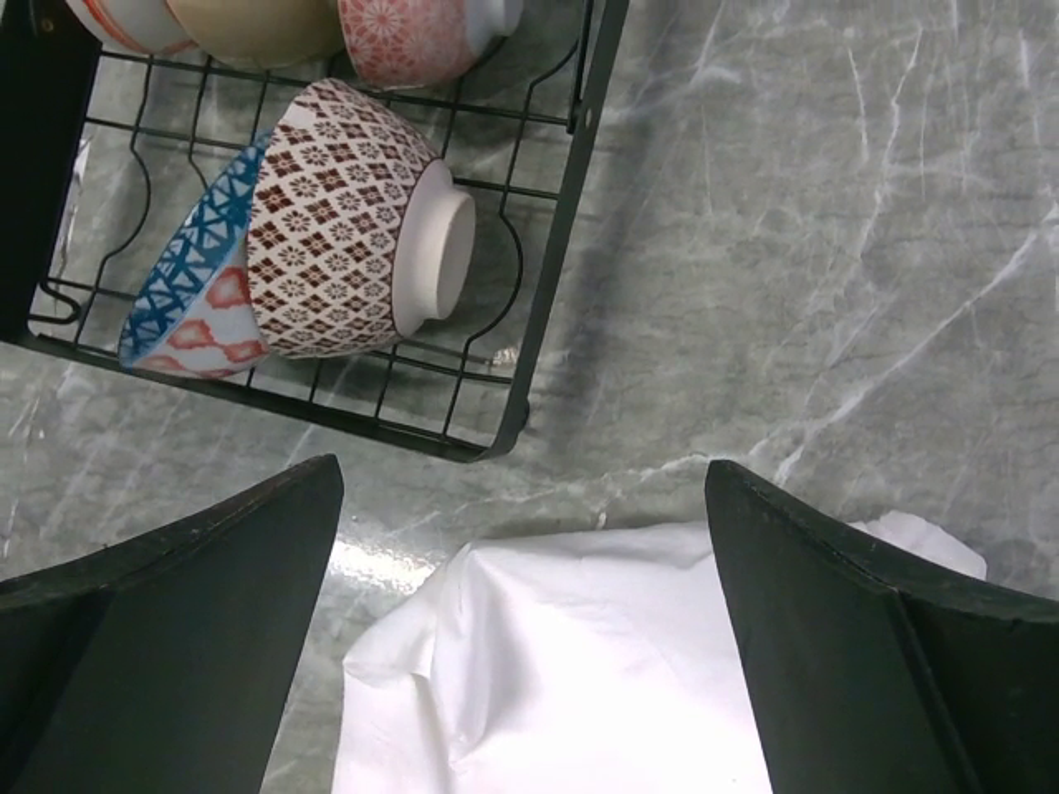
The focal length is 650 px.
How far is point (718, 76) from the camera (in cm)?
32.0
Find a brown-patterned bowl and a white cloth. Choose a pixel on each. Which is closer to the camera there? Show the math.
Brown-patterned bowl: pixel (361, 222), depth ≈ 23.2 cm
White cloth: pixel (556, 662), depth ≈ 30.6 cm
Compare the depths: 23.2 < 30.6
Answer: brown-patterned bowl
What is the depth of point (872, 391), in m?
0.302
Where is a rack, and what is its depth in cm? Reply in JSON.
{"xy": [447, 396], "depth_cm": 33.5}
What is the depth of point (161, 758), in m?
0.083
